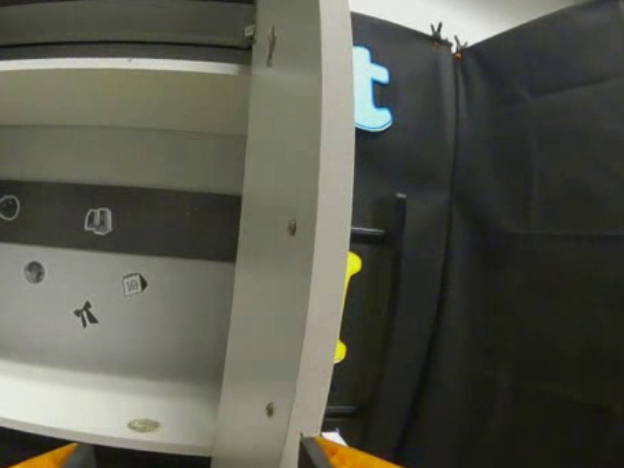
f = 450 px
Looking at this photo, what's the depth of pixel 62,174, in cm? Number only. 64.8
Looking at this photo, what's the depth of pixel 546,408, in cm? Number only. 85.4
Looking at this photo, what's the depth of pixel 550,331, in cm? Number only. 90.9
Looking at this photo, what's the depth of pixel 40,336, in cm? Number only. 62.8
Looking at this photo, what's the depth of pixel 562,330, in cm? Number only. 87.7
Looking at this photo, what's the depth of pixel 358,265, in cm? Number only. 117.7
